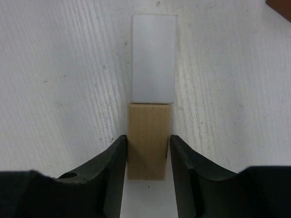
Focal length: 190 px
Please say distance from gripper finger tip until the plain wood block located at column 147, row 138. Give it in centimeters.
About 1.3 cm straight-line.
